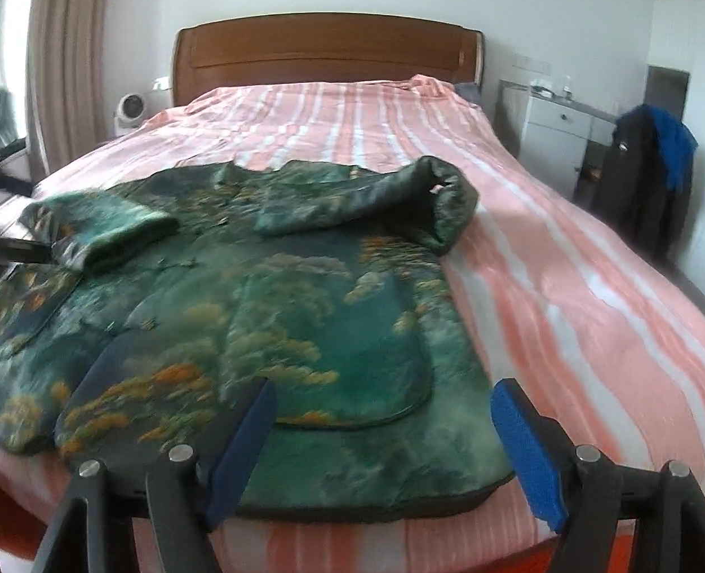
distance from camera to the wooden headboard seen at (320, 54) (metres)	1.582
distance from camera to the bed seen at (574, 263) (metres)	0.400
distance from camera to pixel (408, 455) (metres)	0.164
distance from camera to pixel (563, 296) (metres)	0.340
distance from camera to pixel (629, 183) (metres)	1.176
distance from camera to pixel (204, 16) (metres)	1.514
